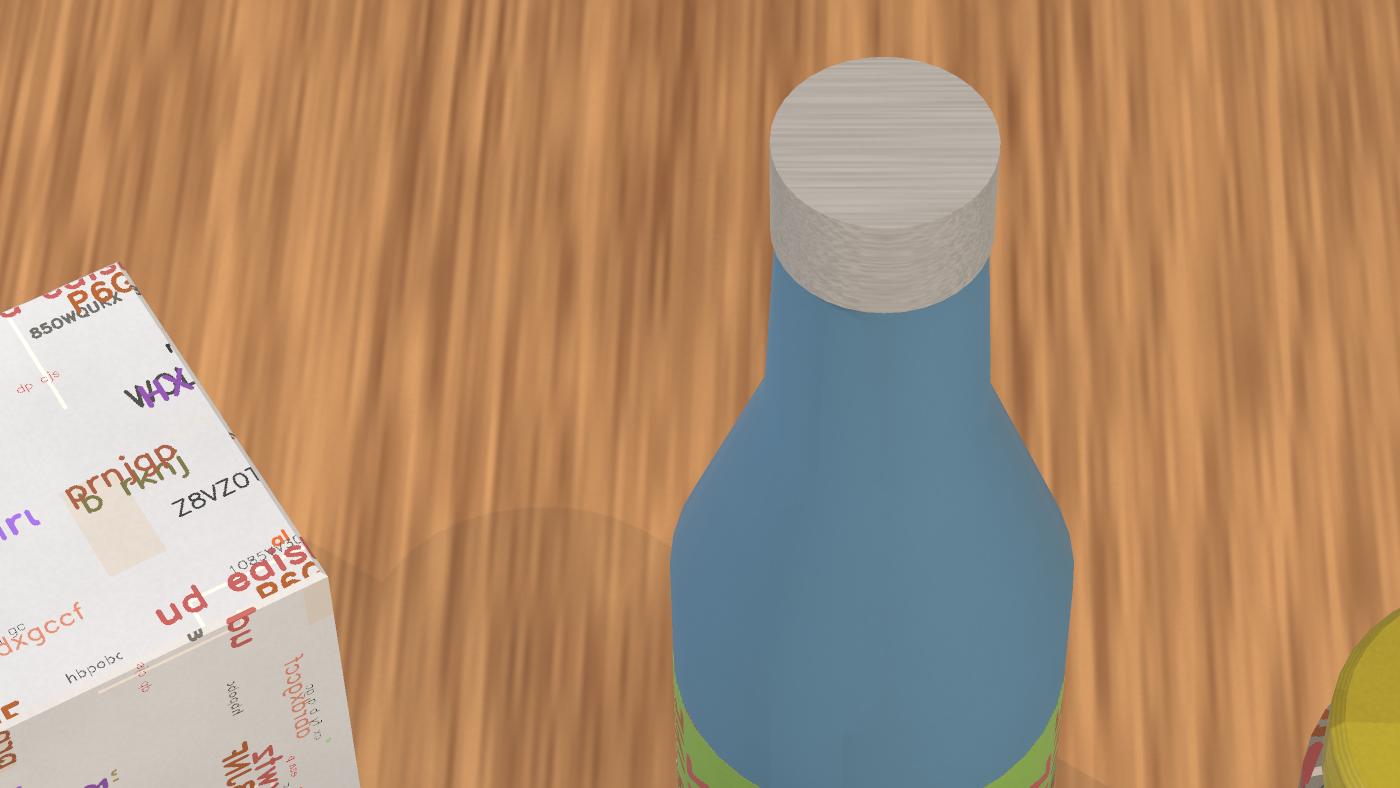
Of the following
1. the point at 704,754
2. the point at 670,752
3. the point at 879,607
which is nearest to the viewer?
the point at 879,607

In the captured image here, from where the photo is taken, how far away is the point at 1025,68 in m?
0.834

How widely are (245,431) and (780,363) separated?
0.854 ft

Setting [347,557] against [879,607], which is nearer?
[879,607]

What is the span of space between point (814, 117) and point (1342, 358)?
0.964 ft

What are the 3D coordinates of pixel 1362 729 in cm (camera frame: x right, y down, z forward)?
(9.7, 4.9, 57.7)

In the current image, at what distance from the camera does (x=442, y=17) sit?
0.846 meters

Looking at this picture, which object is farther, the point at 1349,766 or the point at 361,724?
the point at 361,724

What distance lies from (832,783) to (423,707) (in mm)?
173

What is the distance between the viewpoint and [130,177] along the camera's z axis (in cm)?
81.9

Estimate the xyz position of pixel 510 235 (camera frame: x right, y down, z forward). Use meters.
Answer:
(-0.039, -0.033, 0.808)

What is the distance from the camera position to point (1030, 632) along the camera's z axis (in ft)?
1.868

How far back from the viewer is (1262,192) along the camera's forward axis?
81.2 cm

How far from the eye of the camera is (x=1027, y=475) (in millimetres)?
566

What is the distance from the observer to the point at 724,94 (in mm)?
831

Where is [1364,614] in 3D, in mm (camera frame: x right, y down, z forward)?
(126, 42, 745)

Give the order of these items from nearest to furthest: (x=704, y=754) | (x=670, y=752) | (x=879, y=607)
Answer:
(x=879, y=607)
(x=704, y=754)
(x=670, y=752)

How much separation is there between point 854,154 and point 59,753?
14.5 cm

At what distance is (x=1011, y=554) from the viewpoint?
0.561 m

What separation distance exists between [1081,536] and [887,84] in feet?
0.834

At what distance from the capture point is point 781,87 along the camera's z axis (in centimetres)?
83.2

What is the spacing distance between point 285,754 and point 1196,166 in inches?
11.83
